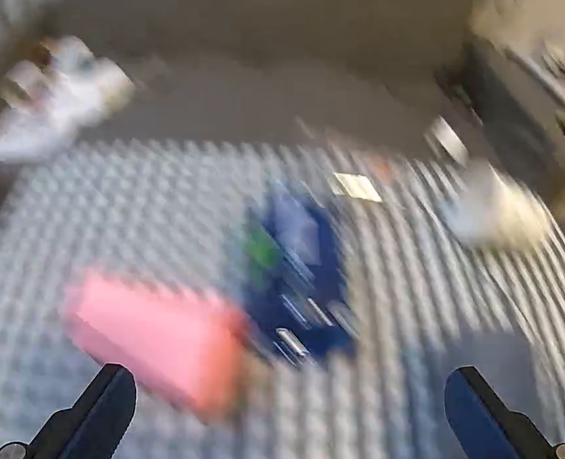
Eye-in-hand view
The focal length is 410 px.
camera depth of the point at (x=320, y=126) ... 0.845 meters
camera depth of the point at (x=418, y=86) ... 1.046 meters
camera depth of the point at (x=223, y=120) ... 0.816 meters
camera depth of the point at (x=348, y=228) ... 0.353 meters
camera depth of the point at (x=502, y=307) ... 0.312 meters
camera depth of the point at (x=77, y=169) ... 0.367 meters
